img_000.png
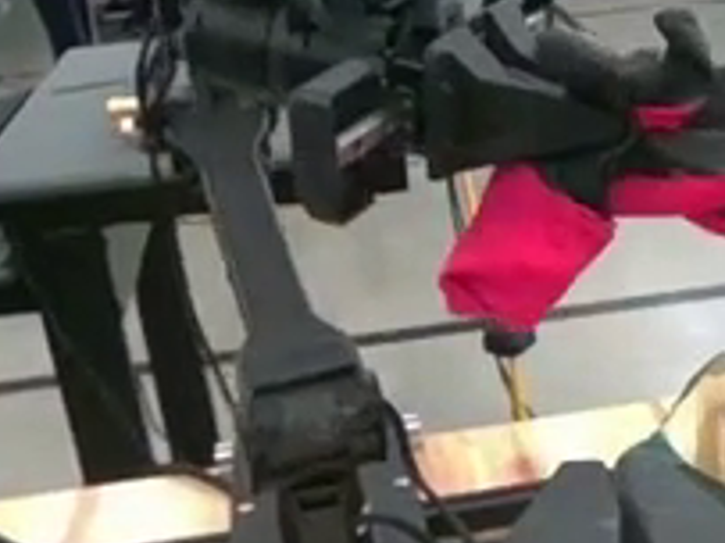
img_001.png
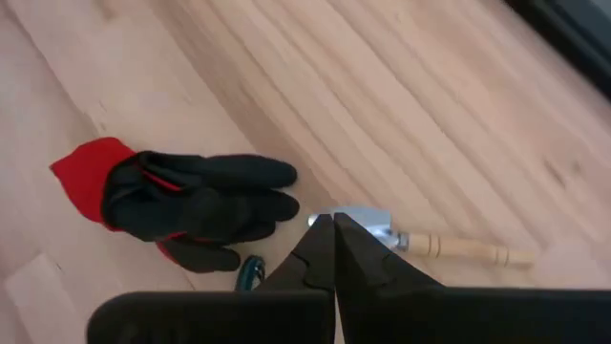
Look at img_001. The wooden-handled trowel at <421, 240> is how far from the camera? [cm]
24.9
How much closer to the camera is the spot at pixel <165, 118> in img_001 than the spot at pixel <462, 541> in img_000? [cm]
44.3
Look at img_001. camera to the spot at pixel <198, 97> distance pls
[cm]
29.0
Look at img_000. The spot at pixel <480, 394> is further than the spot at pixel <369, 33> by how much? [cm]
214.4
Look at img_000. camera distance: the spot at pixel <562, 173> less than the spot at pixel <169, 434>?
yes
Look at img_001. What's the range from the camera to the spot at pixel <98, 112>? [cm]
29.2
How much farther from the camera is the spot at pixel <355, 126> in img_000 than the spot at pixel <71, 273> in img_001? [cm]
18.3
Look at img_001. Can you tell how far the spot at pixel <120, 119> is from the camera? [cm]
29.0
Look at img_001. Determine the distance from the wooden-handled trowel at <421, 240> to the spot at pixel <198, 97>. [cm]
23.5
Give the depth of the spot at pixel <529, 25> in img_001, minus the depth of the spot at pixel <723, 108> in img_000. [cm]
-15.7
